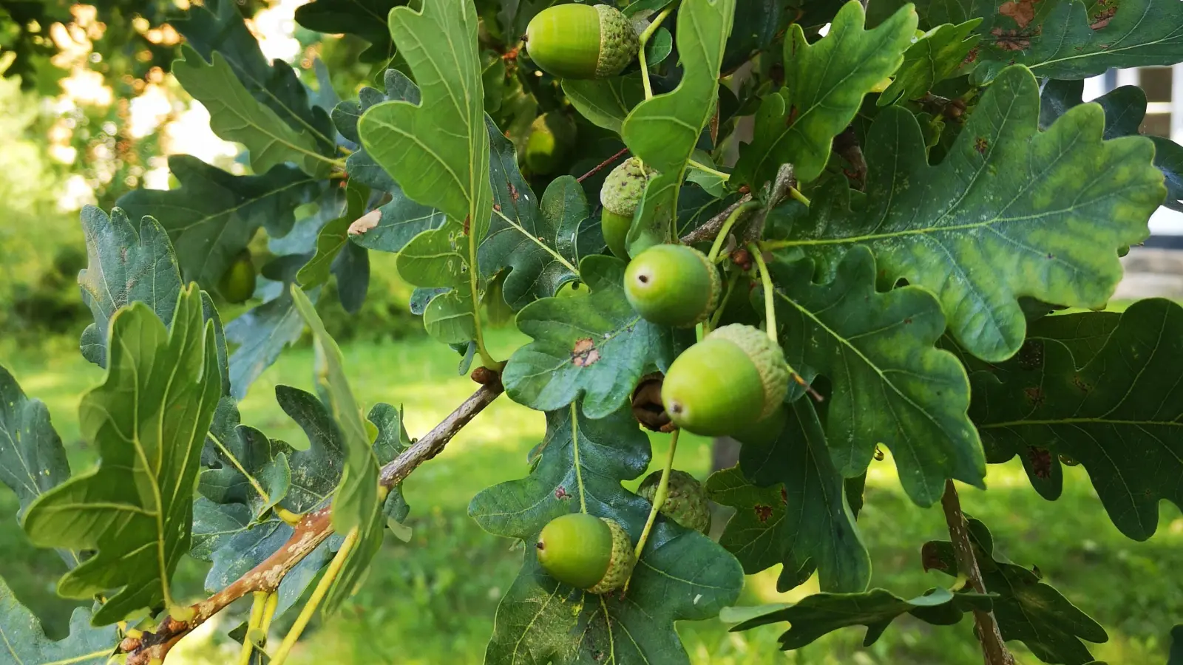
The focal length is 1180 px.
Depth-wise, of the acorn cap at (761,360) and the thin stem at (658,497), the nearer is the acorn cap.
The actual distance between the unripe acorn at (725,381) and the dark green leaf at (993,212) is close to 0.06m.
